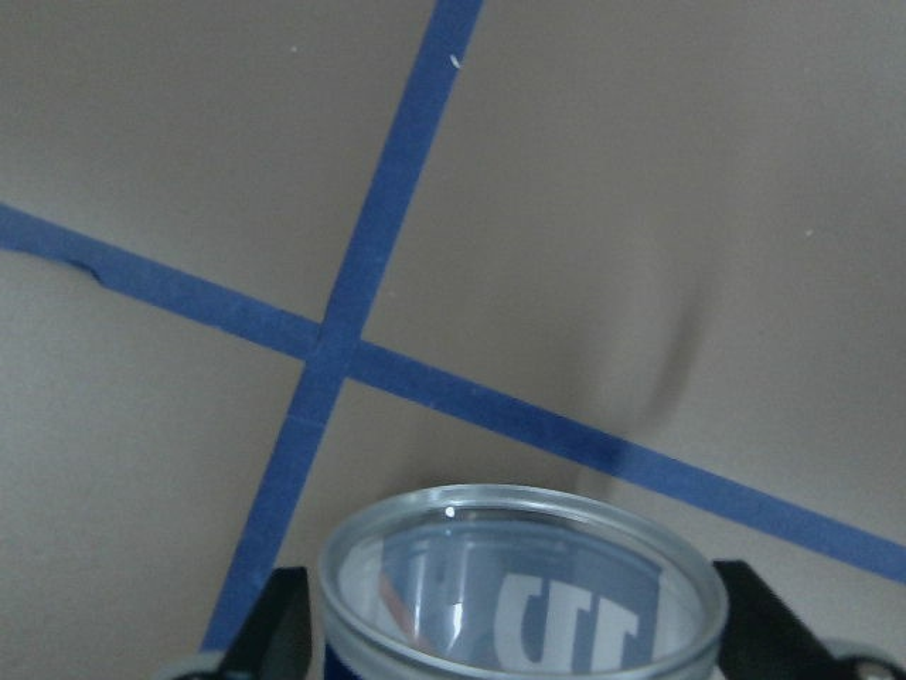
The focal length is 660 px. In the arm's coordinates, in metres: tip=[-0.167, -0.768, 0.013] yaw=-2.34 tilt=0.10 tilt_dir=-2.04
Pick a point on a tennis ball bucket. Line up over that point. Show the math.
Tennis ball bucket: at (489, 581)
Where the gripper would land: (504, 578)
Offset right in the image ≈ -0.004 m
Offset up in the image ≈ -0.001 m
Image right, in the arm's axes = (cos(yaw), sin(yaw)) = (cos(-2.34), sin(-2.34)) = (-0.696, -0.718)
Image up, in the arm's axes = (-sin(yaw), cos(yaw)) = (0.718, -0.696)
Move = offset right × image right + offset up × image up = -0.004 × (-0.696, -0.718) + (-0.001) × (0.718, -0.696) = (0.002, 0.004) m
Goal = tip + move = (-0.167, -0.768) + (0.002, 0.004) = (-0.165, -0.764) m
Distance to move = √(0.002² + 0.004²) = 0.004 m
Lined up before the move (within 0.02 m)? 0.004 < 0.02, so yes
